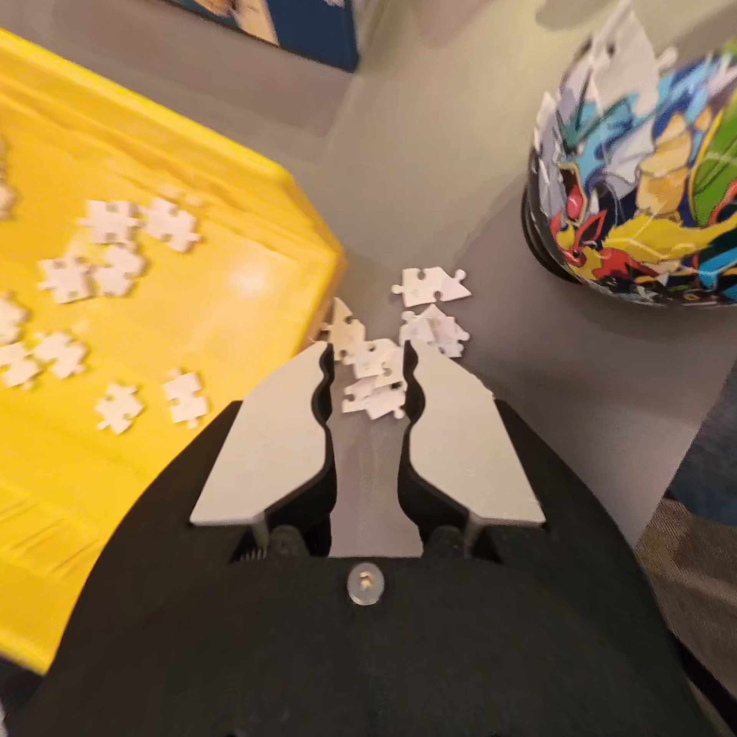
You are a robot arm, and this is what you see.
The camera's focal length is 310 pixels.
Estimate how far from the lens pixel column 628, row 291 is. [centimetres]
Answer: approximately 12.8cm
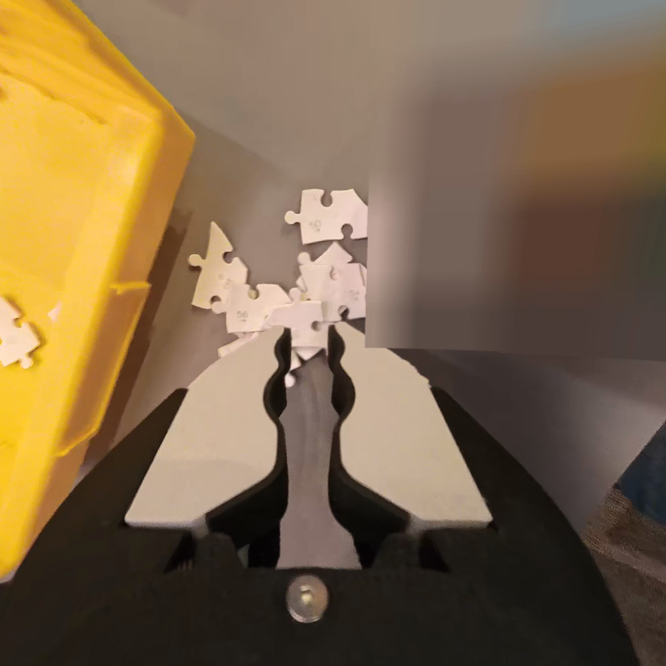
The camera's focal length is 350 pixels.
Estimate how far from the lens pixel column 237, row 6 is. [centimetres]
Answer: approximately 15.4cm
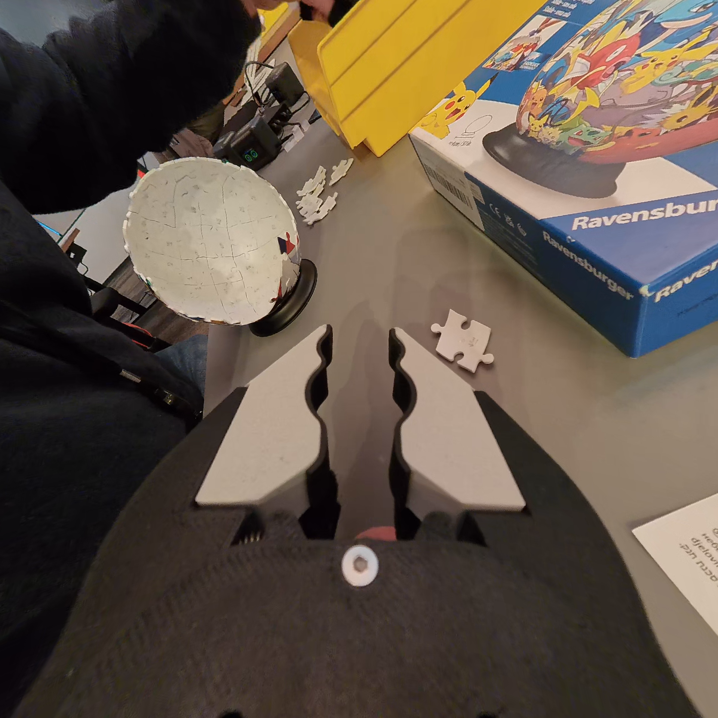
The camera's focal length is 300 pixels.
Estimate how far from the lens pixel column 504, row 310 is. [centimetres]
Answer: approximately 16.3cm
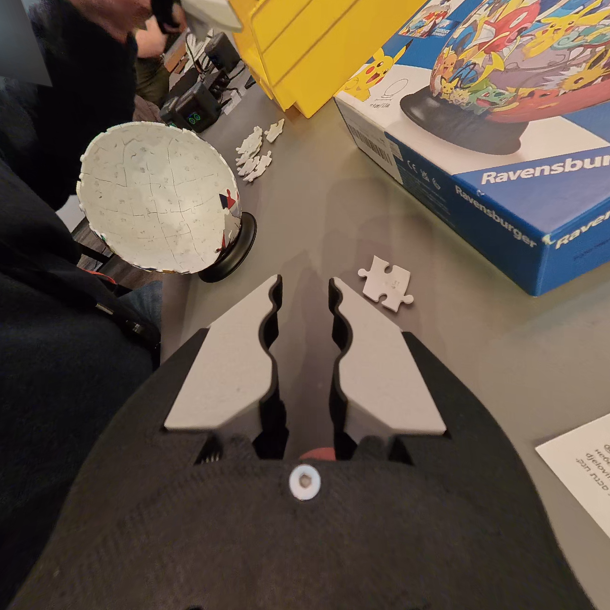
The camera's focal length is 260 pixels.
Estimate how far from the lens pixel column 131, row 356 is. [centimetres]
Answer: approximately 26.9cm
